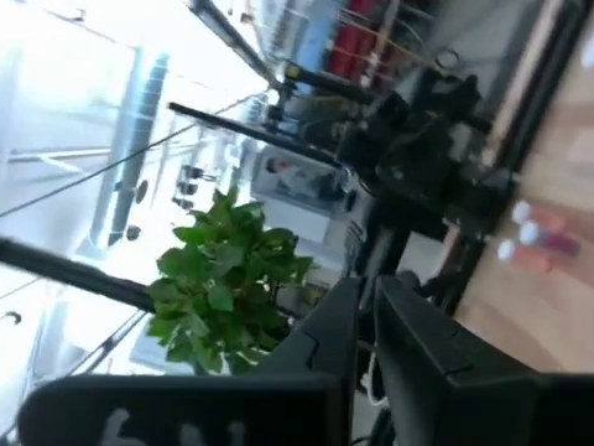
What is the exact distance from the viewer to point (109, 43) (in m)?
3.918

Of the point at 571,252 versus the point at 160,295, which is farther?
the point at 160,295

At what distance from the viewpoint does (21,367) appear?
390.8cm

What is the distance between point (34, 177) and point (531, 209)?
3.913 metres

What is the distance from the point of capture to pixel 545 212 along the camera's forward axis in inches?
20.96

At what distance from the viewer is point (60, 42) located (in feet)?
11.189

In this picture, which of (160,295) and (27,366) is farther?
(27,366)

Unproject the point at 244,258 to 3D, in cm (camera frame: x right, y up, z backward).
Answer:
(-7.3, -5.0, -58.2)

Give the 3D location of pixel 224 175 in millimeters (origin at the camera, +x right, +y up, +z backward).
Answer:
(-812, 541, -4672)

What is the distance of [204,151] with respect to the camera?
4653 millimetres

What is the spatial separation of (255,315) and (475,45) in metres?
3.591

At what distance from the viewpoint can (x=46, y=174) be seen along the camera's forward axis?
362.1cm

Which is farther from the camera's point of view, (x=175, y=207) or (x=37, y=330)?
(x=175, y=207)

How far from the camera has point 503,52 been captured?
8.836ft

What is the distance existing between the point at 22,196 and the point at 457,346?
4.066 meters

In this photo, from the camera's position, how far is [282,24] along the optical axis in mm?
4577

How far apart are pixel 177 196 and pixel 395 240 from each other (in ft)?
12.691

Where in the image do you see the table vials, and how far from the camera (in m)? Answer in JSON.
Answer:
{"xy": [535, 242], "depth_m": 0.465}
